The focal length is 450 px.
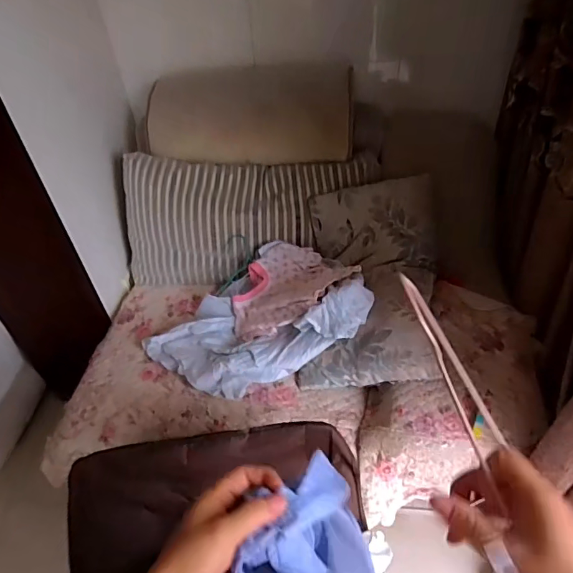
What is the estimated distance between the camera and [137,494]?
2.520 ft

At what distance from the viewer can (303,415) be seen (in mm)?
1036

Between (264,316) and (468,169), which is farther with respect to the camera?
(468,169)

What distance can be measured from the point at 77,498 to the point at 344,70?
121.6 cm

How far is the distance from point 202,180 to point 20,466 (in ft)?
3.400

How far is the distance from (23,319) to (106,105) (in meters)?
0.731

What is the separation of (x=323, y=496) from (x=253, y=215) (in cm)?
100.3

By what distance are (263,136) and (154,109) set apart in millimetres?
344

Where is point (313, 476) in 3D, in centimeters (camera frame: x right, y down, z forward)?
(2.3, 16.4, 38.9)

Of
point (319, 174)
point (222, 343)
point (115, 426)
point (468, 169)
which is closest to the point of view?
point (115, 426)

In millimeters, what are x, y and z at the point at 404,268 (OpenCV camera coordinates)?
(292, -44, 1118)

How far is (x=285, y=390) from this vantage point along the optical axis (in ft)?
3.562

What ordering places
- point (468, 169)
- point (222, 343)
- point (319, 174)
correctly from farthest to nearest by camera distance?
point (468, 169) > point (319, 174) > point (222, 343)

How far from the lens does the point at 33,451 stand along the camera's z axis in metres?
1.419

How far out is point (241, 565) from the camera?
0.346 meters

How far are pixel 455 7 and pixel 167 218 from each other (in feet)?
4.174

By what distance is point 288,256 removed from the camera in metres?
1.260

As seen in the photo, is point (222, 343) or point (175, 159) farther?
point (175, 159)

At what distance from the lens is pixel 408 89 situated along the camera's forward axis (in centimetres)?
187.1

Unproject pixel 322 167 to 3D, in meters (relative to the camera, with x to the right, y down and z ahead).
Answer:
(0.103, -0.340, 1.295)

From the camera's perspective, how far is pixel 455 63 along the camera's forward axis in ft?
5.527

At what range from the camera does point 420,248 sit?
1166 millimetres

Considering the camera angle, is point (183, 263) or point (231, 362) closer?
point (231, 362)
